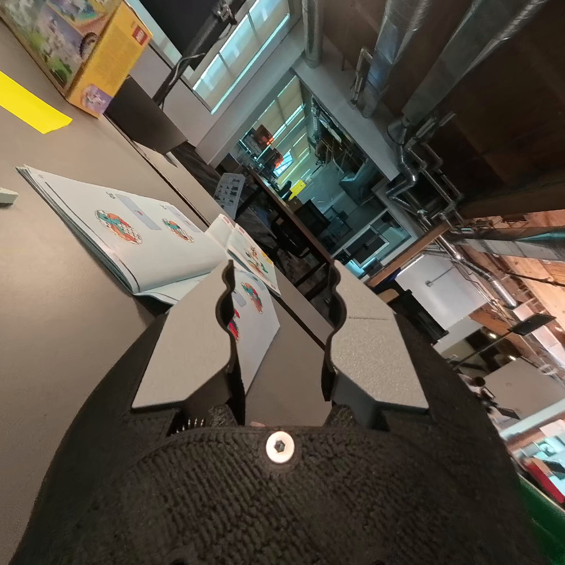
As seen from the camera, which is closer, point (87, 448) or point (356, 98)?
point (87, 448)

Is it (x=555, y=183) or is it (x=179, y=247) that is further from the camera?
(x=555, y=183)

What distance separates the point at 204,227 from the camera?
1.267ft

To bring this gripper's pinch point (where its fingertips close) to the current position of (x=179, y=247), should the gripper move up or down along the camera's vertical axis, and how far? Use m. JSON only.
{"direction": "up", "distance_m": 0.025}

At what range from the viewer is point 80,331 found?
13.2cm

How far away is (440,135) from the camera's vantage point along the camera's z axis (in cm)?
372.8

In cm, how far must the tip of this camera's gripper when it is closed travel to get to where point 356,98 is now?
527.1

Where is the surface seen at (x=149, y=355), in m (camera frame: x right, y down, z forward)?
(-0.042, 0.023, 0.075)

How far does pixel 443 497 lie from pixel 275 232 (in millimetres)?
2998

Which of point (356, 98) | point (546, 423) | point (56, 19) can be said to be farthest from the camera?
point (546, 423)

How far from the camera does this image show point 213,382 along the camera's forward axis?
0.07m

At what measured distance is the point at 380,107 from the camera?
14.339 feet

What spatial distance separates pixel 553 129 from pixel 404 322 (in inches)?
169.15

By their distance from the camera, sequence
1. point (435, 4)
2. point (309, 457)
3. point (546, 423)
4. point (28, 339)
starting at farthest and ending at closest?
point (546, 423)
point (435, 4)
point (28, 339)
point (309, 457)

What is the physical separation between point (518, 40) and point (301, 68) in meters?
3.52

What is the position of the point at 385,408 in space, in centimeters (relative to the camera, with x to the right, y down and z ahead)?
(2.7, 3.3, 6.2)

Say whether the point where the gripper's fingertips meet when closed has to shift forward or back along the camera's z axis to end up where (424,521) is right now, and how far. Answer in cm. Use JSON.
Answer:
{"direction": "back", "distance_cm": 11.3}

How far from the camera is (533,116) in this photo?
8.903ft

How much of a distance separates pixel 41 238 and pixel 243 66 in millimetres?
5662

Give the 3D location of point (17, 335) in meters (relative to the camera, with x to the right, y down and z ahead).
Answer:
(-0.122, 0.024, 0.109)

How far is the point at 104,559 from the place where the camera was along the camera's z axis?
0.04 metres

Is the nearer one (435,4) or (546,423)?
(435,4)

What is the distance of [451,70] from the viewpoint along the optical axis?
95.91 inches

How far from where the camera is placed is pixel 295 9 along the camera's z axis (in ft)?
13.16

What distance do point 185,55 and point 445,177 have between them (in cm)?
491.9

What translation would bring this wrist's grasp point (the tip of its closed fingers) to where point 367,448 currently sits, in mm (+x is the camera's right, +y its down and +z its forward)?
(18, 48, -103)

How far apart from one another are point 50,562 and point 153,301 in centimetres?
16.8
